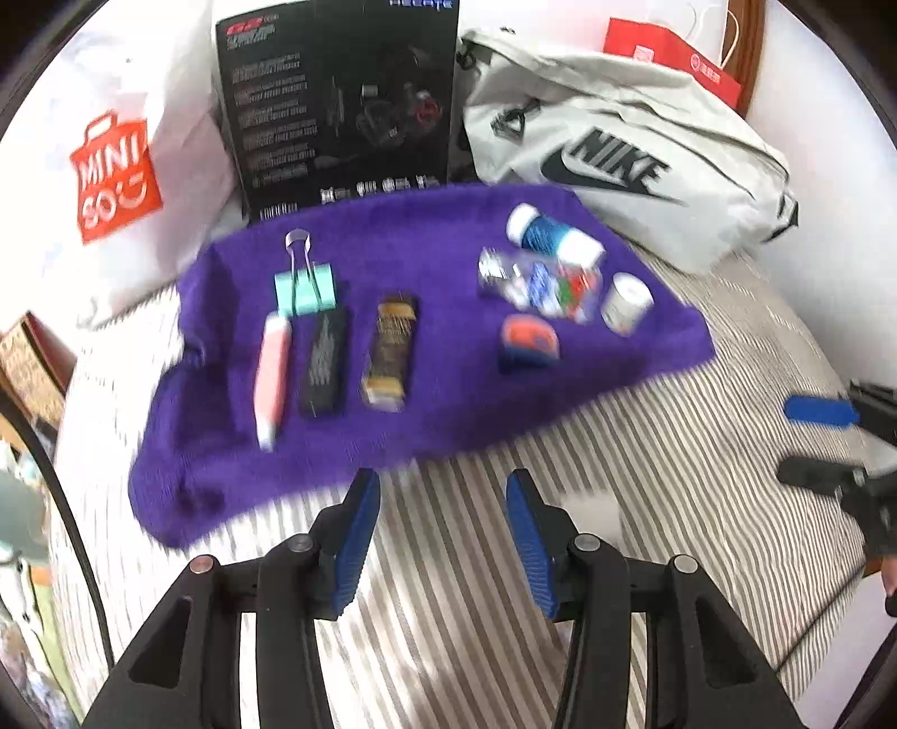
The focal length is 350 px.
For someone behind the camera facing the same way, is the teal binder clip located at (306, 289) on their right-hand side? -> no
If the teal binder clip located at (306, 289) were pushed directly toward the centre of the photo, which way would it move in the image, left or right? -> right
